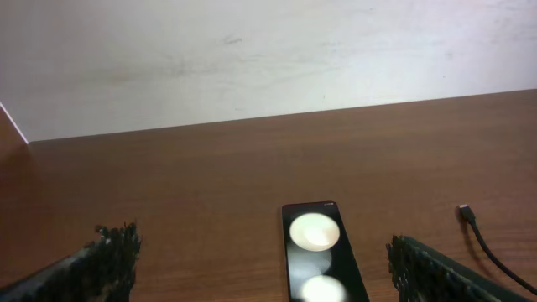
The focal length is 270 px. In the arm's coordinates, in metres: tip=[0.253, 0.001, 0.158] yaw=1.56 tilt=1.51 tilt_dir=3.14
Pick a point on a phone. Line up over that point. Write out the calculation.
Phone: pixel (323, 273)
Spot straight below the gripper: below the picture
Gap right in the picture ≈ 0.036 m
Gap up in the picture ≈ 0.107 m
Picture right, in the arm's axes = (cos(yaw), sin(yaw)) = (cos(1.56), sin(1.56)) = (0.011, 1.000)
Picture up, in the arm's axes = (-sin(yaw), cos(yaw)) = (-1.000, 0.011)
Move = gap right × picture right + gap up × picture up = 0.036 × (0.011, 1.000) + 0.107 × (-1.000, 0.011) = (-0.107, 0.037) m
New position = tip + move = (0.253, 0.001) + (-0.107, 0.037) = (0.146, 0.038) m
Distance to move = √((-0.107)² + 0.037²) = 0.113 m
Lined up already (within 0.02 m)? 0.113 ≥ 0.02, so no
